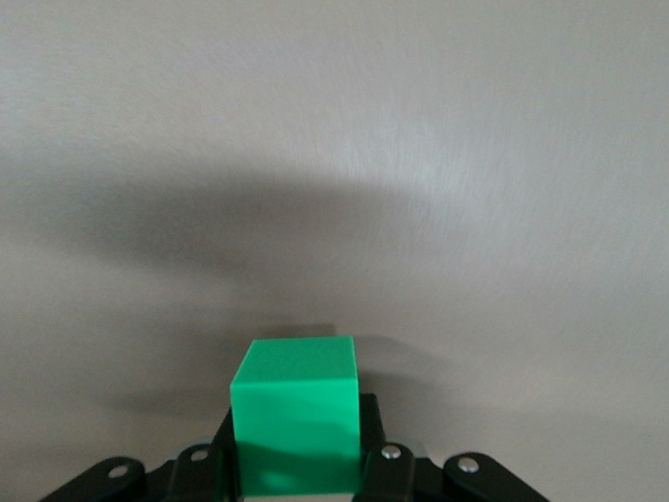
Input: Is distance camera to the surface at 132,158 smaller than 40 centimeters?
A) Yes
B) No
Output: A
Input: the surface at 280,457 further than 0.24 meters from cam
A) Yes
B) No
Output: B
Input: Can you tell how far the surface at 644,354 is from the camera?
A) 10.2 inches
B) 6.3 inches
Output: B
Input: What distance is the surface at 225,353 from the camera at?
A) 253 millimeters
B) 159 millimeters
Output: B
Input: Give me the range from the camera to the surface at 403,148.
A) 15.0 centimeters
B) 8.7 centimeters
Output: A
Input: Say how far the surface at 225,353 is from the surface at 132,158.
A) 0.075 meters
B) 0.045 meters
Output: A
